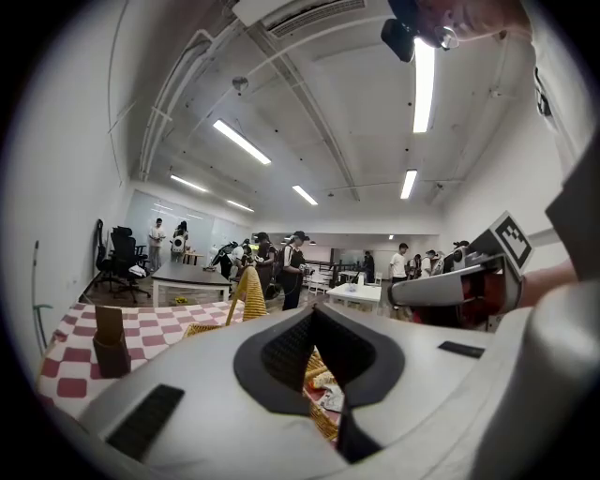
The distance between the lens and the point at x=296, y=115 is 210 cm.
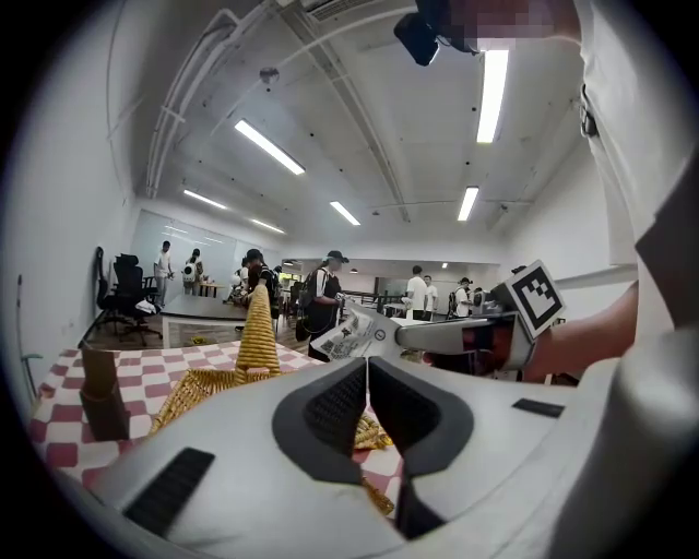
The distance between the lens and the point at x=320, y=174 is 334 cm.
